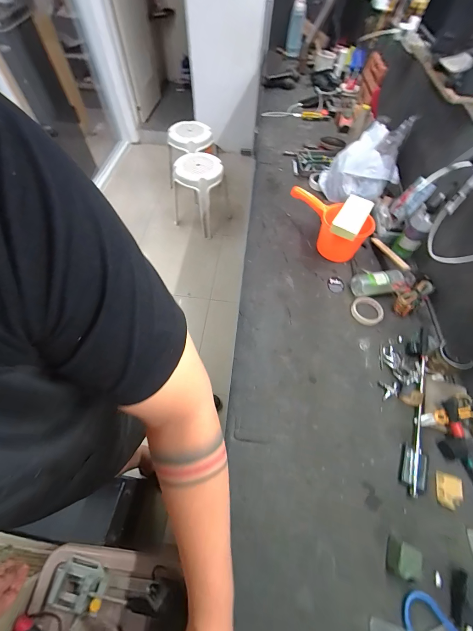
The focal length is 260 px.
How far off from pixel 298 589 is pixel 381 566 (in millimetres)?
160

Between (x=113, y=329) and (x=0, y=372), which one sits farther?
(x=113, y=329)

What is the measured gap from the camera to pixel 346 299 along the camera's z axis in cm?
79.9

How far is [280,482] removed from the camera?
555mm

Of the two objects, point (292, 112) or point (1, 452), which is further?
point (292, 112)

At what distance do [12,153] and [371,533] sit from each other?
740 millimetres

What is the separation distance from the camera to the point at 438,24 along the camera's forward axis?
0.67 meters

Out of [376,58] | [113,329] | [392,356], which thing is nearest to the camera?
[113,329]

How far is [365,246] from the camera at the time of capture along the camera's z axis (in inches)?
35.88

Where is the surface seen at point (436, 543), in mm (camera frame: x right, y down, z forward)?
(389, 442, 502)

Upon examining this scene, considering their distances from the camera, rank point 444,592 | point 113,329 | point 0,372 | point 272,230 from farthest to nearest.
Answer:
point 272,230
point 444,592
point 113,329
point 0,372

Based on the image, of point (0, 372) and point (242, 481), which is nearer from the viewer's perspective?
point (0, 372)

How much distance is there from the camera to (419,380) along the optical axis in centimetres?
66.6

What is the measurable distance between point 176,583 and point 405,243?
48.16 inches

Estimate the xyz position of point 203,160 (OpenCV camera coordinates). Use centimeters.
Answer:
(-22.3, -103.6, 172.4)

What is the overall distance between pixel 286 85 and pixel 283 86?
0.70 inches

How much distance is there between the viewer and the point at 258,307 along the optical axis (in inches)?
31.23

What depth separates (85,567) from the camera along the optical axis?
0.74m

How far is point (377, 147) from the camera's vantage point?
927 mm

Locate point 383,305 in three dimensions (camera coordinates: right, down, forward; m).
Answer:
(0.456, -0.032, 0.801)

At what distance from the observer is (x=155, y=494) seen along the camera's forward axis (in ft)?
3.76

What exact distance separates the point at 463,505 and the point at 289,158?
1.33m

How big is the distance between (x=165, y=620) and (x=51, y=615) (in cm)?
33.7
